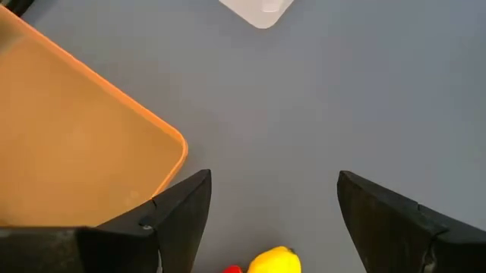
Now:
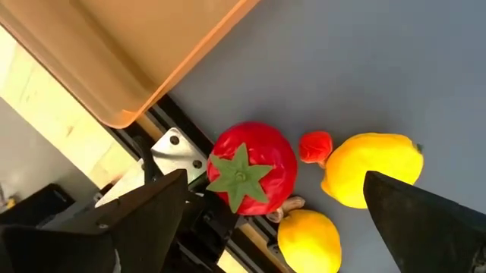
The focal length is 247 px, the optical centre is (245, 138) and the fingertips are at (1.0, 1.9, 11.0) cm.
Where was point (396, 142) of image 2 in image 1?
[276, 253]
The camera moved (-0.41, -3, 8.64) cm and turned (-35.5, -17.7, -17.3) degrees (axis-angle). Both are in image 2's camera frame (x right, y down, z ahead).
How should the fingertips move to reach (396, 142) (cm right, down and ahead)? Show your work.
Match in image 1: (276, 253)
Lens distortion: small
Without the rotation = (276, 253) rotated by (35.5, 17.7, 17.3) degrees = (341, 111)
Parallax in x = 341 - 396 = -55 px
Pixels from centre = 341 - 245 = 96 px
Depth = (focal length * move right - pixels from centre * move ahead) / parallax = (247 * (-0.41) - 96 * 8.64) / (-55) = (-101.27 - 829.44) / (-55) = -930.71 / (-55) = 16.9 cm
Right of the camera = (x - centre x) * depth / focal length = (396 - 245) * 16.9 / 247 = 10.3 cm
Down from the camera = (y - centre y) * depth / focal length = (142 - 138) * 16.9 / 247 = 0.3 cm
From the fingertips = (right, down, depth) - fingertips = (10.3, 0.3, 16.9) - (1.0, 1.9, 11.0) = (9.3, -1.6, 5.9) cm
Between the fingers? no
